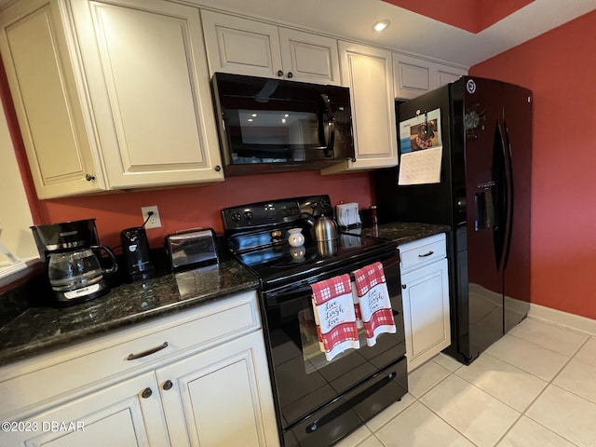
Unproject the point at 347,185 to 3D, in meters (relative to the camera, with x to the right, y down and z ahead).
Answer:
(0.40, -0.30, 2.02)

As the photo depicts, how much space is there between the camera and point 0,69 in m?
1.09

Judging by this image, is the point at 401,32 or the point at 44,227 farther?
the point at 401,32

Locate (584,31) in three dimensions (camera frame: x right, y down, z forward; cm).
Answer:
(186, -125, 164)

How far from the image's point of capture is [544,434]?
1208 millimetres

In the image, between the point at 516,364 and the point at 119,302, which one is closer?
the point at 119,302

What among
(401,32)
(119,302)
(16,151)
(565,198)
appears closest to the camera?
(119,302)

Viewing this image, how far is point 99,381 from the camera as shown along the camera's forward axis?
81 cm

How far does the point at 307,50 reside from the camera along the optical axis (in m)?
1.42

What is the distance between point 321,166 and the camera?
1.76 meters

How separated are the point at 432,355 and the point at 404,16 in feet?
6.72

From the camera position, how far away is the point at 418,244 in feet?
4.95

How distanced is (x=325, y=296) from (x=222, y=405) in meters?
0.59

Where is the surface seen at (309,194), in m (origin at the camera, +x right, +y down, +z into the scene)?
(0.09, -0.21, 1.85)

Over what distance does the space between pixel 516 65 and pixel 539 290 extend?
1.80 metres

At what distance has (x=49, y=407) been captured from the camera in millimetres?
762

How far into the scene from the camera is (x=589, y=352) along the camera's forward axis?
169 cm

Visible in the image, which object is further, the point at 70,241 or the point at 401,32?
the point at 401,32

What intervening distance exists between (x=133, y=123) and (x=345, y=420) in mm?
1712

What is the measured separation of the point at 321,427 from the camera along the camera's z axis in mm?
1204

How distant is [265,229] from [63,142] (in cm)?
103

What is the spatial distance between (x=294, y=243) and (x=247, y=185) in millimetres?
497

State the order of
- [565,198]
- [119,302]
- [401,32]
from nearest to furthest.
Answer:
1. [119,302]
2. [401,32]
3. [565,198]
